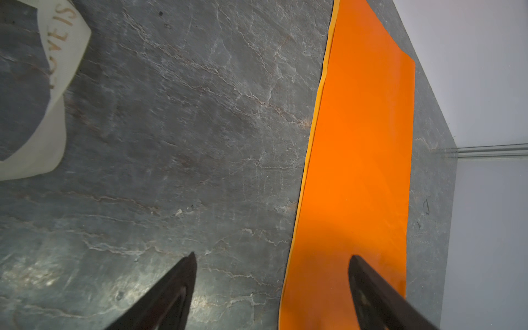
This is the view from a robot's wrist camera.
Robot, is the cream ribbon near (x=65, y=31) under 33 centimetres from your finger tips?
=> Yes.
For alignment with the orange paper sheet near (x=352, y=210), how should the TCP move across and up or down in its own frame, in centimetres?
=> It's 14 centimetres to the right and 11 centimetres down in the gripper's frame.
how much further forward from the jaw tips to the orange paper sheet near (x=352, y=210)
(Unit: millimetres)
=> 166 millimetres from the fingertips.
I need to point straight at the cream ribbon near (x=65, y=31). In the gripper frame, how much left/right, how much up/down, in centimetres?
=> In the end effector's frame, pointing the fingers straight at the cream ribbon near (x=65, y=31) calls for a shift of 12 centimetres to the left and 10 centimetres up.
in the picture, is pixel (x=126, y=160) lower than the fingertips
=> No.
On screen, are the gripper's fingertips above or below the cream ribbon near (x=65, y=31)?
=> The gripper's fingertips appear below the cream ribbon near (x=65, y=31) in the frame.
